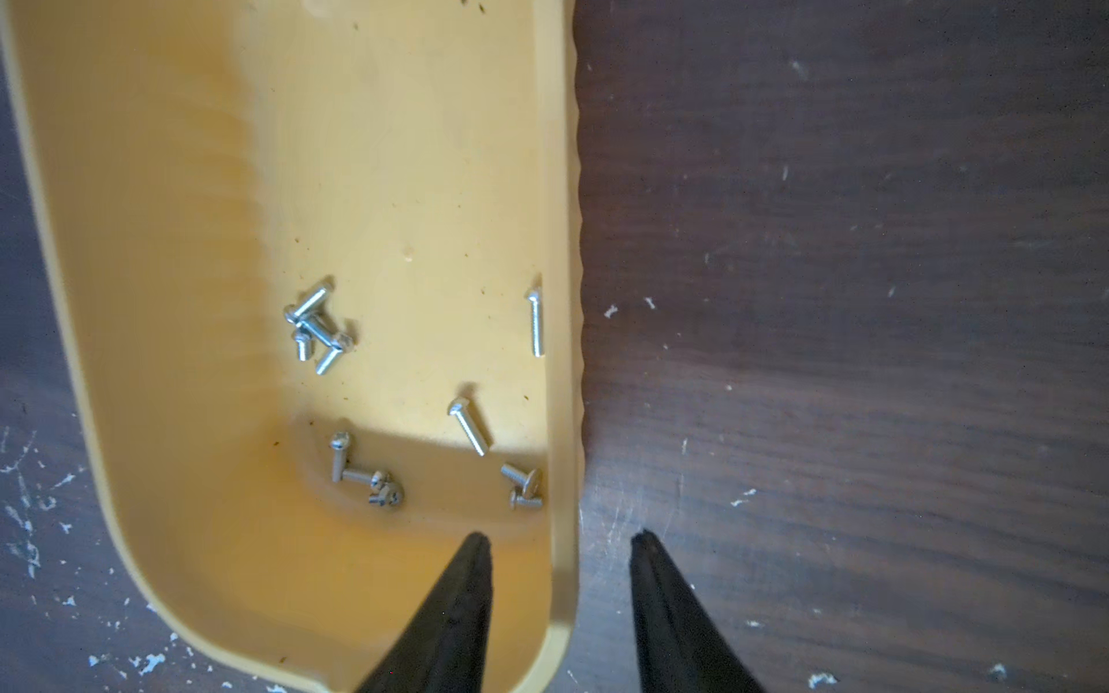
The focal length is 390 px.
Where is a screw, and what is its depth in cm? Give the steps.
Position in the image: (460, 408)
Edge pixels: (453, 400), (488, 448)
Size in pixels = √((488 - 453)² + (448 - 400)²) = 59 px
Physical size ≈ 2.4 cm
Depth = focal length × physical size / size in pixels = 390 × 2.4 / 59 = 15.9 cm
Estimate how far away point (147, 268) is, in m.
0.136
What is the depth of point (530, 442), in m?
0.159
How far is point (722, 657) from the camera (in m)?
0.060
